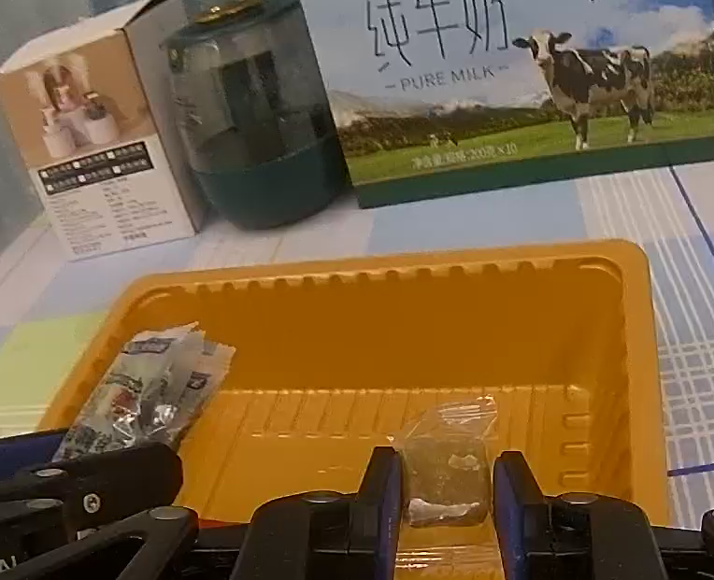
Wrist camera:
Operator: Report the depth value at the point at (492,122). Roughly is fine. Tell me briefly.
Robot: 472 millimeters from the camera.
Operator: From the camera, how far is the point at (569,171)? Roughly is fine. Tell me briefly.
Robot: I'd say 482 millimeters.
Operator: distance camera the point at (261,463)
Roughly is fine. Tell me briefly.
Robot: I'd estimate 339 millimeters.
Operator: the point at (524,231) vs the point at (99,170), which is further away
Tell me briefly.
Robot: The point at (99,170) is farther.
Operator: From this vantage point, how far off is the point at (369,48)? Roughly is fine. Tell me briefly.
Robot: Close to 456 millimeters.
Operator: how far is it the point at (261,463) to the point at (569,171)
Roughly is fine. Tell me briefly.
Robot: Looks like 300 millimeters.
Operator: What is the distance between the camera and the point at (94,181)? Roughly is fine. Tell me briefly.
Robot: 550 millimeters from the camera.
